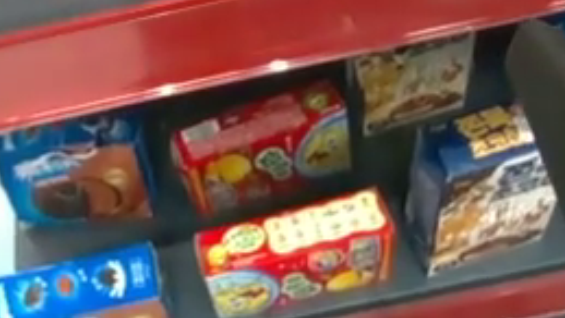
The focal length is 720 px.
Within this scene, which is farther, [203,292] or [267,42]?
[203,292]

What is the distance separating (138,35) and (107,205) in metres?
0.40

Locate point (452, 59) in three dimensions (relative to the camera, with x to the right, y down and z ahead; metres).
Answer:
(0.145, -0.088, 0.643)

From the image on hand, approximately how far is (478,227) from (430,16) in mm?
324

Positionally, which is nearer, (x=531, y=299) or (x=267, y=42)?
(x=267, y=42)

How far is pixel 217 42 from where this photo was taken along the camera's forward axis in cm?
28.2

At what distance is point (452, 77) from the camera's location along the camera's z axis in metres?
0.66

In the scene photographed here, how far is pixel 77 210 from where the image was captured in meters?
0.65

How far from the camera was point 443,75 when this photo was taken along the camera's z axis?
65.6 centimetres

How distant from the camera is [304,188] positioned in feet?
2.20

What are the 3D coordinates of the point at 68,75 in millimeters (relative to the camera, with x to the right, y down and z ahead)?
(-85, -33, 276)

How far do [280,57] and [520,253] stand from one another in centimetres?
41.6

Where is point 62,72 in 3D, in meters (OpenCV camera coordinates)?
(-0.088, -0.034, 0.275)

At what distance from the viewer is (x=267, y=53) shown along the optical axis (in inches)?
11.35

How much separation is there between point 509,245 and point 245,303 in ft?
0.73

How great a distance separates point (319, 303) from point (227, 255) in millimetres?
102

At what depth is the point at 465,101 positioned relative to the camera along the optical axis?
0.70 metres

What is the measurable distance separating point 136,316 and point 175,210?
136 millimetres

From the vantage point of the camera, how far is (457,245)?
59.9cm

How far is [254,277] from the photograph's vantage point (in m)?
0.57

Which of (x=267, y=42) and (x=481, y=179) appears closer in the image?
(x=267, y=42)
